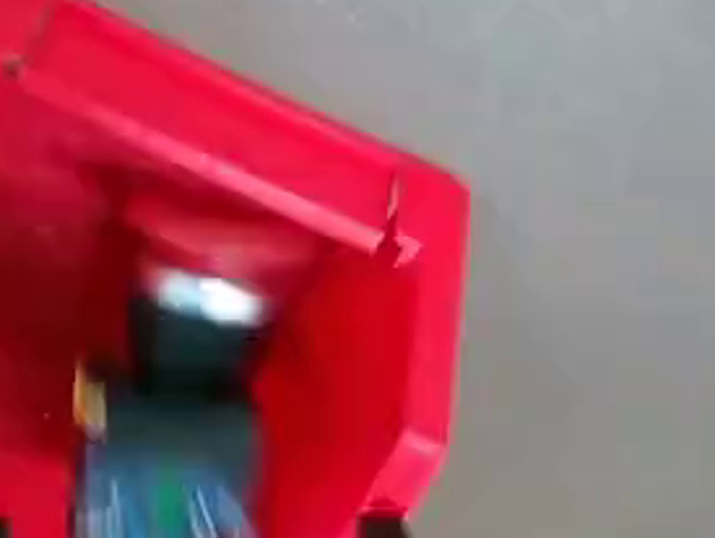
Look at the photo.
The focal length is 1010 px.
Does the gap between the lens and pixel column 308, row 307 exceed 0.49 m? (yes/no) no
What distance separates pixel column 308, row 307 from pixel column 672, row 279? No need to be exact. ~0.09 m
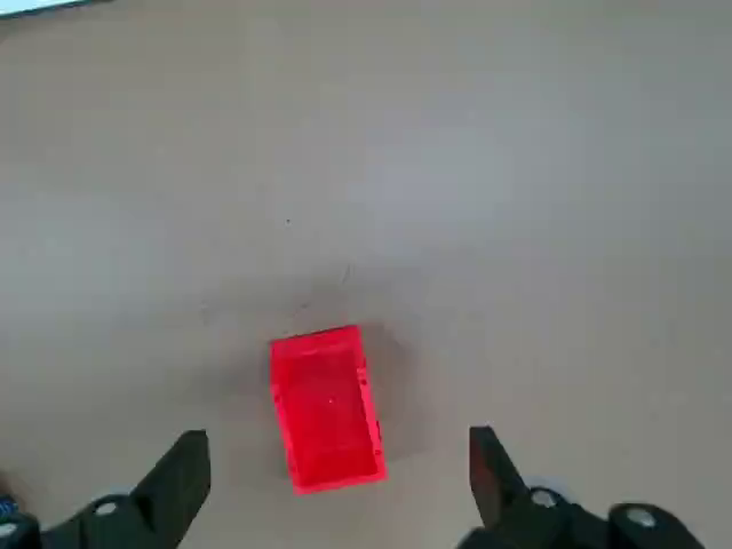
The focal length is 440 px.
Does the gap between the lens and pixel column 691, row 405 exceed 0.3 m? (yes/no) yes
What distance separates pixel column 79, row 227 from pixel column 674, row 37? No need to be exact. ~0.77 m
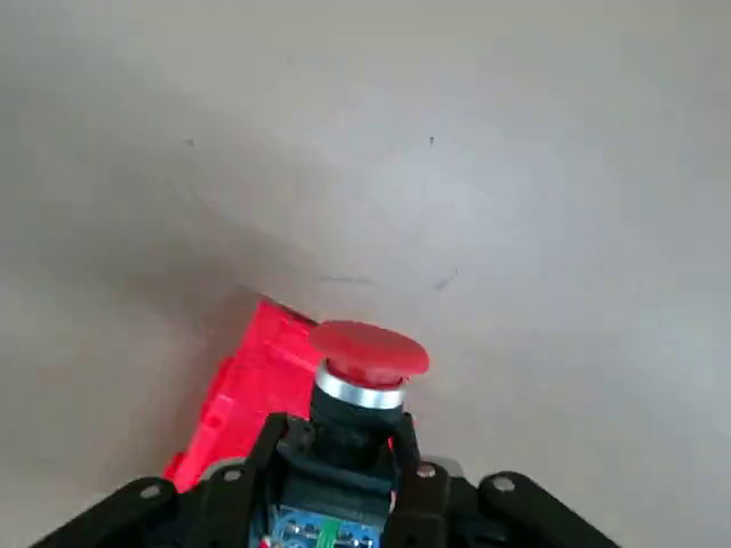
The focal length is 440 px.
Does the gap between the lens and pixel column 400, row 201 exceed 0.6 m? (yes/no) no
What distance separates pixel column 217, row 144 from pixel column 334, row 379? No need to be exact. ~0.19 m
